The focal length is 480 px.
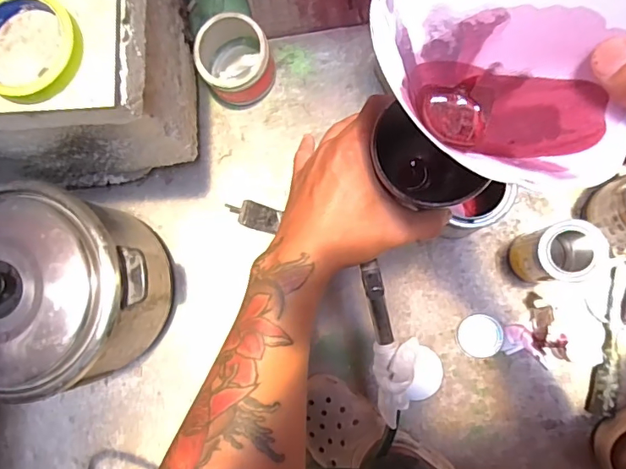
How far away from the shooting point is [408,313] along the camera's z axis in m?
0.69

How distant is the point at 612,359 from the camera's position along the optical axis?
634 millimetres

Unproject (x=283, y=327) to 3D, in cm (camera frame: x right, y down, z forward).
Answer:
(-1.8, 5.7, 28.8)

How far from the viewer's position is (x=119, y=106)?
0.42 m

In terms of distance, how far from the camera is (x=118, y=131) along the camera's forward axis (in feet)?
1.90

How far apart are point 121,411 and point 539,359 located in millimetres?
621

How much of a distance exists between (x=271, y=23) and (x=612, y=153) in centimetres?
59.7

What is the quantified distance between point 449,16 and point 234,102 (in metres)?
0.54

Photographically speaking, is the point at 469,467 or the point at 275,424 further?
the point at 469,467

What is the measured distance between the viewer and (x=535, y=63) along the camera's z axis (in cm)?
24.4

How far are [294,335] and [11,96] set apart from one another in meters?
0.33

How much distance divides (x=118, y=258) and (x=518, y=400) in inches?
22.14

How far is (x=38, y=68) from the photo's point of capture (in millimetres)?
419

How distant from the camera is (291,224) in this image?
0.33m

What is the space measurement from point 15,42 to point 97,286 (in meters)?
0.25

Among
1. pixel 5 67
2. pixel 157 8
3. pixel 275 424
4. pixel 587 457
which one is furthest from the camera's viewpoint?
pixel 587 457

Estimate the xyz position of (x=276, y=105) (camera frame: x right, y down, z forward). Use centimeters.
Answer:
(-5.7, -19.6, 73.9)

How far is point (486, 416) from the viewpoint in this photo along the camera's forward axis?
2.180ft

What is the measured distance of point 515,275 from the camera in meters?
0.68

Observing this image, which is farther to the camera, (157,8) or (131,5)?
(157,8)

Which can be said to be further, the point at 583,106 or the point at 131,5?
the point at 131,5

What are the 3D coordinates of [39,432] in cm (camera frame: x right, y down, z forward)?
(-43.2, 31.3, 73.0)

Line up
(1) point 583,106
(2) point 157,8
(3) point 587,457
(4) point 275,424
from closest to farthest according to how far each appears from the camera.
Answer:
(1) point 583,106 < (4) point 275,424 < (2) point 157,8 < (3) point 587,457
